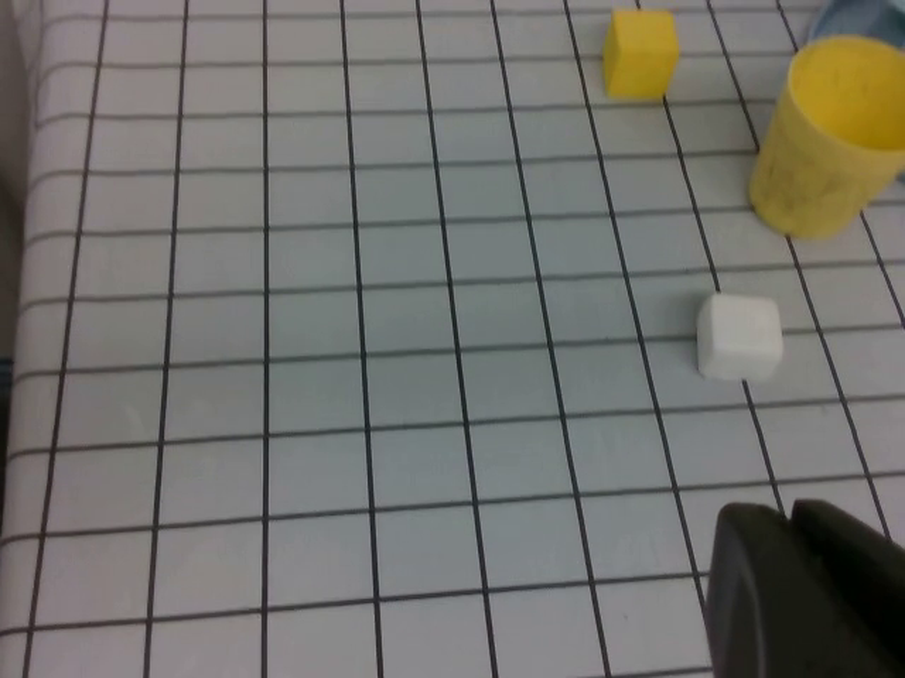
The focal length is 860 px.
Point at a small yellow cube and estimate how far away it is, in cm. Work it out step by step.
Pixel: (642, 43)
Edges: (604, 54), (678, 54)
Size in the image = 678 - 604 = 74 px
Real size ≈ 5.4 cm
Depth = focal length × real size / size in the image = 860 × 5.4 / 74 = 62.8 cm
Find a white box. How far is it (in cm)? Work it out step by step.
Pixel: (740, 328)
Edges: (740, 295), (740, 379)
Size in the image = 379 - 295 = 84 px
Real size ≈ 5.1 cm
Depth = focal length × real size / size in the image = 860 × 5.1 / 84 = 52.2 cm
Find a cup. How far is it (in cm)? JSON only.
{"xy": [835, 144], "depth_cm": 51.1}
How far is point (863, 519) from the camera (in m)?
0.488
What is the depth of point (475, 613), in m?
0.446
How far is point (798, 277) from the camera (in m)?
0.572
